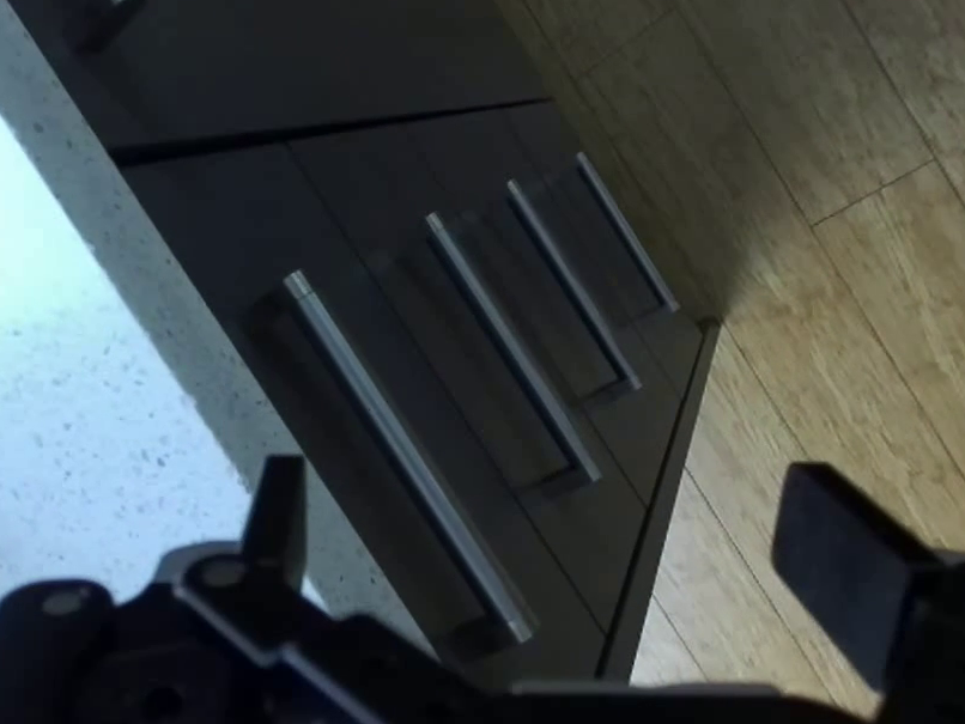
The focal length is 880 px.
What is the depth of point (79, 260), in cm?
28.0
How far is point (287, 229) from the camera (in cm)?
40.5
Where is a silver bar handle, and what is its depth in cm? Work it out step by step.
Location: (578, 473)
Edge pixels: (431, 214), (578, 486)
Size in the image = √((578 - 431)² + (486 - 214)²) = 309 px
Real size ≈ 16.9 cm
Distance = focal length · real size / size in the image = 880 · 16.9 / 309 = 48.1 cm
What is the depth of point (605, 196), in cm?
83.5
